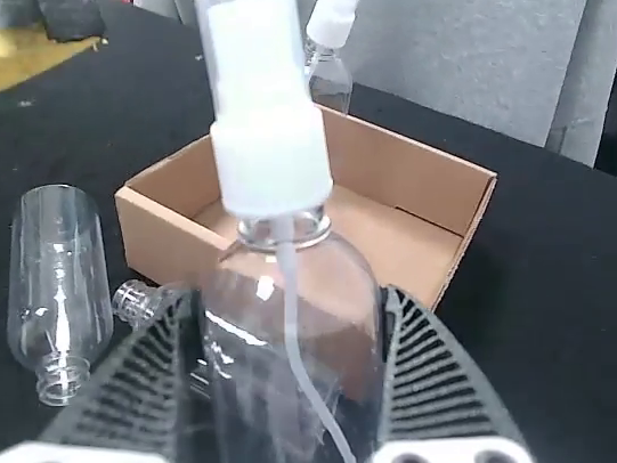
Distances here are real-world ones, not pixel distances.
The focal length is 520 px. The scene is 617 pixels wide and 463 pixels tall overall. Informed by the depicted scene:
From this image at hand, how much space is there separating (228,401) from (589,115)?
1.577ft

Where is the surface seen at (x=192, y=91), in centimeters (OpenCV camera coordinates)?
(-9.9, -11.9, 43.4)

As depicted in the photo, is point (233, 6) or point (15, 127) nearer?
point (233, 6)

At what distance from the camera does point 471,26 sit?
1.531ft

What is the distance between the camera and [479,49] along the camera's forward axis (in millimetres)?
470

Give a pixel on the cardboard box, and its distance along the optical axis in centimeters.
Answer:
(447, 195), 32.1 centimeters

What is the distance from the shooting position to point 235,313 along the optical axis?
112 millimetres

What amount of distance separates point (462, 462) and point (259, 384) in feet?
0.16

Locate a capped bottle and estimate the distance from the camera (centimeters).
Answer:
(330, 56), 28.9 centimeters

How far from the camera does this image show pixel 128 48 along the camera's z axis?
484 mm

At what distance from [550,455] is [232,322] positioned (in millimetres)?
185

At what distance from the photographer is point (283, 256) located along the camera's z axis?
0.11 meters

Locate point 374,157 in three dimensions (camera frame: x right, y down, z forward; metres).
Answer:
(0.043, -0.048, 0.335)

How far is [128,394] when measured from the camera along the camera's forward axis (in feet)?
0.31

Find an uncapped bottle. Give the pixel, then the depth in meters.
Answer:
(53, 284), 0.230 meters

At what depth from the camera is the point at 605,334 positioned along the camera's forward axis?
282 mm

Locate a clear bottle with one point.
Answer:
(257, 275)

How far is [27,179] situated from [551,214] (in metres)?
0.35

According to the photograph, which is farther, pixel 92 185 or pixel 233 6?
pixel 92 185

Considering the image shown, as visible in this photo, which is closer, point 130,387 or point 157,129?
point 130,387

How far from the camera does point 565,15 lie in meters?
0.43
